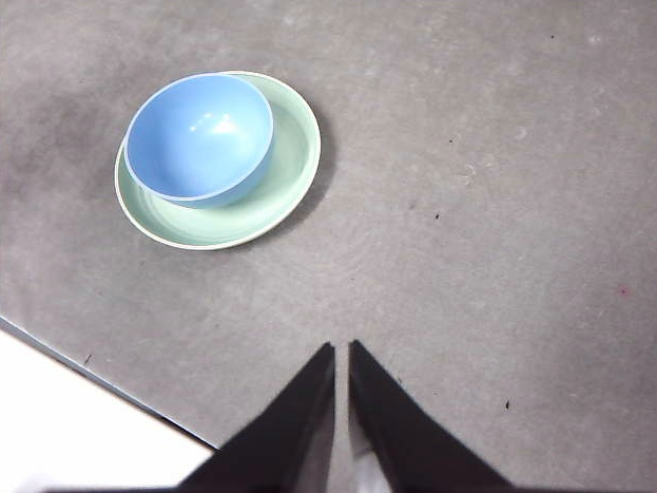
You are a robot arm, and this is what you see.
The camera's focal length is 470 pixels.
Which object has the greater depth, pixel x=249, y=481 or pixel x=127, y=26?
Of pixel x=249, y=481 and pixel x=127, y=26, the more remote from the camera is pixel x=127, y=26.

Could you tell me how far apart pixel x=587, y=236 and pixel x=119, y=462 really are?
distance from pixel x=587, y=236 to pixel x=119, y=462 is roughly 16.7 in

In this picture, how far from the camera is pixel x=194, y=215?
In camera coordinates, pixel x=194, y=215 has a depth of 17.9 in.

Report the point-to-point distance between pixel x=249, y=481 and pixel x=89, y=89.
The 3D distance between pixel x=249, y=481 and pixel x=89, y=89 comes to 23.0 in.

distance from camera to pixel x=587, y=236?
Seen from the camera, pixel x=587, y=236 lies at a depth of 15.8 in.

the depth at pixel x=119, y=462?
Pixel x=119, y=462 appears at a camera distance of 14.9 in.

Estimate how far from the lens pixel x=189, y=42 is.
In camera coordinates, pixel x=189, y=42 has a depth of 21.9 in.

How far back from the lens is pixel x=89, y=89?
The estimated depth of pixel x=89, y=89 from the camera is 21.5 in.

